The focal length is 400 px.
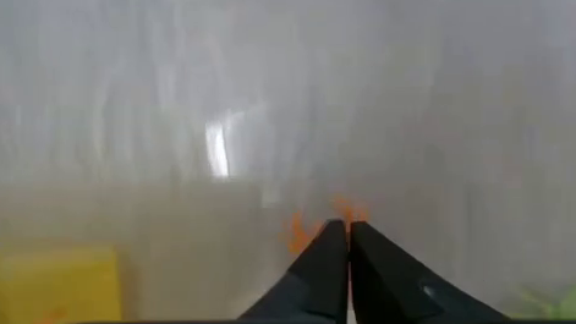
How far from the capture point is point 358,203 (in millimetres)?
111

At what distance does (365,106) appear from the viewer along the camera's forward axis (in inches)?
4.42

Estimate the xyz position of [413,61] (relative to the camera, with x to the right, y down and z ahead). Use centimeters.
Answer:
(3.6, -2.9, 11.2)

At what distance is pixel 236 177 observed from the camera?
114mm

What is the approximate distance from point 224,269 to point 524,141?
9.3 centimetres

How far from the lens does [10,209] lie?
0.119 m

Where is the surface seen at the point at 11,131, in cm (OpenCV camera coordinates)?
(-8.1, -0.9, 12.0)

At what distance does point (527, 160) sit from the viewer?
108 mm

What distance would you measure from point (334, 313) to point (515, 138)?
81 millimetres

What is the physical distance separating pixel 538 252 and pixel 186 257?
0.327 ft

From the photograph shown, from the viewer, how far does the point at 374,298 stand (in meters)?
0.075

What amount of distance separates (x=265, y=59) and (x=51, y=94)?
6.4 centimetres

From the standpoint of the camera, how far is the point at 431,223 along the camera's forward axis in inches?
4.29

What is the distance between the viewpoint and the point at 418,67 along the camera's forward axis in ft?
0.366
